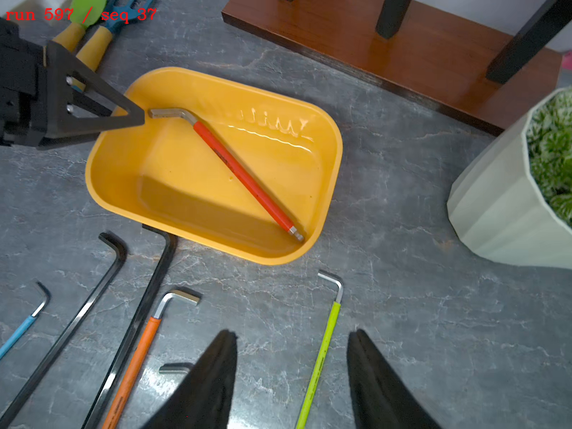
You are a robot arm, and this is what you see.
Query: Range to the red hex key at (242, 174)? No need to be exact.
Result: 29 cm.
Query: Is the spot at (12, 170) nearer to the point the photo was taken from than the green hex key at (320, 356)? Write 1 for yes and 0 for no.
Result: 0
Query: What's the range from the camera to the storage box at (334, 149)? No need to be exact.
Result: 25 cm.
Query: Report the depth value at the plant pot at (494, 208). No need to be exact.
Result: 21 cm.
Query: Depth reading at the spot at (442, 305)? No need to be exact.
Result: 26 cm.
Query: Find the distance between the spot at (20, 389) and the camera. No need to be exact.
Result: 25 cm.
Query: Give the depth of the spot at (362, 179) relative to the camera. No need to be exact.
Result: 30 cm.
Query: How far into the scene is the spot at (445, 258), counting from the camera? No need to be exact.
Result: 28 cm.
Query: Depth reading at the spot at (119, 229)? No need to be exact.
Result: 29 cm.
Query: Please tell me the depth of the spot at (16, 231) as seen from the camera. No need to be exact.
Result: 29 cm.
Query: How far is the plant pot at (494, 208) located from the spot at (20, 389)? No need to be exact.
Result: 48 cm.
